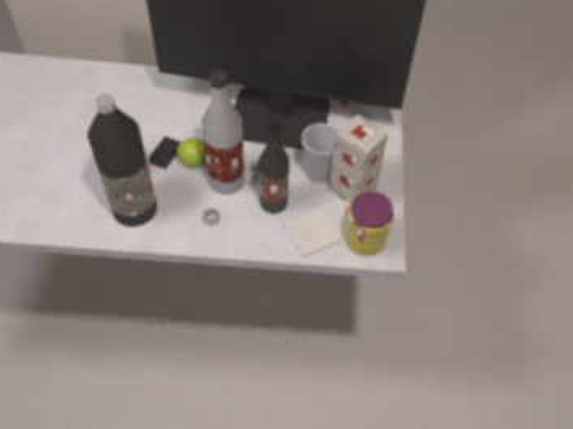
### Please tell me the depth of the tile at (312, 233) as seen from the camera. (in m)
1.31 m

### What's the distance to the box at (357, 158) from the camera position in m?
1.24 m

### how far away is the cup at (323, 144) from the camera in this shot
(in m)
1.38 m

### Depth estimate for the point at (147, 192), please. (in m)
1.27 m

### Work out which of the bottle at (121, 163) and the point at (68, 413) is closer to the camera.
The bottle at (121, 163)

